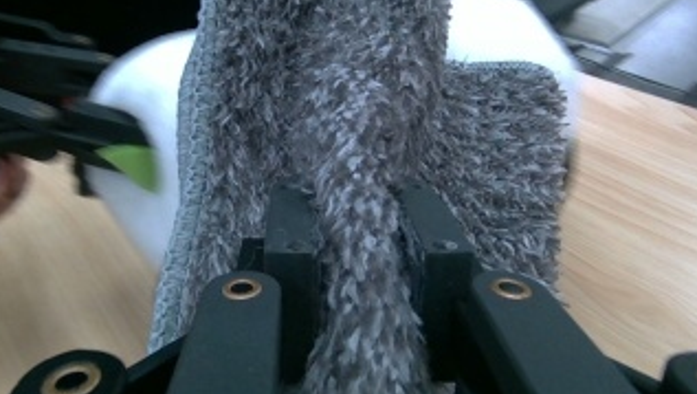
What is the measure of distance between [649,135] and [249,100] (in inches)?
13.56

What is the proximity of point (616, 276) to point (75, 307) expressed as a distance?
31.9 centimetres

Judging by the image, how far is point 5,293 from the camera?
301 mm

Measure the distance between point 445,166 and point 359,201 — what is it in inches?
2.43

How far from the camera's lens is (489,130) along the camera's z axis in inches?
5.95

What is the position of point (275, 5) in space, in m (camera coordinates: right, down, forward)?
(-0.017, -0.045, 0.110)

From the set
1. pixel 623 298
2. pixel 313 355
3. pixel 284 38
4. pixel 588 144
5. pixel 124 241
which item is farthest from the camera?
pixel 588 144

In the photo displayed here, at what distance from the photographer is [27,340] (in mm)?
274

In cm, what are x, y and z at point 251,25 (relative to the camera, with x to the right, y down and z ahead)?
(-2.2, -3.9, 10.7)

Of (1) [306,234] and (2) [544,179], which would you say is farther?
(2) [544,179]

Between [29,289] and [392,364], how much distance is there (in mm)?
318

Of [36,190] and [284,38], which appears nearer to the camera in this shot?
[284,38]

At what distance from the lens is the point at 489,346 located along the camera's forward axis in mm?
64

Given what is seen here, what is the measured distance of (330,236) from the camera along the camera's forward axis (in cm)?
8.4

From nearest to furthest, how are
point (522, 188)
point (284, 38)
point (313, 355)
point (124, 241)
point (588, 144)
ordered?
point (313, 355)
point (284, 38)
point (522, 188)
point (124, 241)
point (588, 144)

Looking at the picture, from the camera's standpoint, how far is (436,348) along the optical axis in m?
0.08

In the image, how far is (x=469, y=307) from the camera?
72 millimetres

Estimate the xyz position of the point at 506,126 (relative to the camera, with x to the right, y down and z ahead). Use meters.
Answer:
(0.049, -0.022, 0.152)

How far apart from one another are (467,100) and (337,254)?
9.6 cm

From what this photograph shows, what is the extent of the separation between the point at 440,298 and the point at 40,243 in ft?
1.15

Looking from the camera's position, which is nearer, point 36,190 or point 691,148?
point 691,148

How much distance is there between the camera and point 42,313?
0.29 meters

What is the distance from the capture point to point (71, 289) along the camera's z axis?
0.30m
